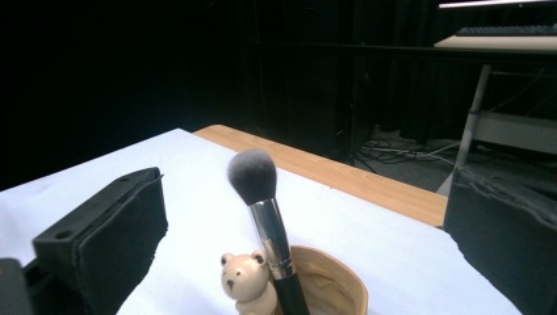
Q: Compute the real length of the silver ferrule. Roughly is fine.
A: roughly 0.05 m
